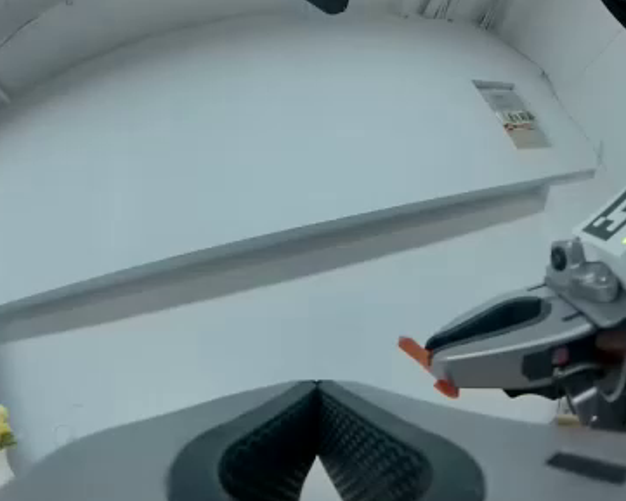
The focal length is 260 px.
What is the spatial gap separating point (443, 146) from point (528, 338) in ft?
4.156

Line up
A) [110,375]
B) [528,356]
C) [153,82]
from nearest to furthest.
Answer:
[528,356]
[110,375]
[153,82]

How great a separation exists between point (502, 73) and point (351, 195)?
5.558ft

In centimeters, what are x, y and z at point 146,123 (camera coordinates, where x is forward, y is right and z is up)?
(105.7, -79.7, 60.7)

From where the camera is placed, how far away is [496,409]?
0.804 metres

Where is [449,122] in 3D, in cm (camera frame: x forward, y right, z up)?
(120.5, 72.1, 67.6)

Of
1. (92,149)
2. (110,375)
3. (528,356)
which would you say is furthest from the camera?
(92,149)

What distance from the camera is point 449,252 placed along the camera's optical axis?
3.679ft

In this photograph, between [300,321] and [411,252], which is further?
[411,252]

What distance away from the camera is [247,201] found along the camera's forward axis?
0.971 metres

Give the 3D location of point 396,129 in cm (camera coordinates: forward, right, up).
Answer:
(114.9, 39.7, 57.9)

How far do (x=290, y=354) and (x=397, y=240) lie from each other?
0.659 metres

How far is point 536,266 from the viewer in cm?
114.0

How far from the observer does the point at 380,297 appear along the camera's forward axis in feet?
3.411

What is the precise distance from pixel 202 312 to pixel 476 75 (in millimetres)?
2129

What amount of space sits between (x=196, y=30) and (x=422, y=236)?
1.861 meters

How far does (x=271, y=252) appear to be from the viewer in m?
1.065

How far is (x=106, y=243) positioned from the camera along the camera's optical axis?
87.6 centimetres

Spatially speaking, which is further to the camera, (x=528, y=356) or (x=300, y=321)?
(x=300, y=321)

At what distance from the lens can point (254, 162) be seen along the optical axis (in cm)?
102.8

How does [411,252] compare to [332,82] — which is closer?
[411,252]

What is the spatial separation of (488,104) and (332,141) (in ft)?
3.558

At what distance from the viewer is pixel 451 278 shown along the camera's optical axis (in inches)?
42.79
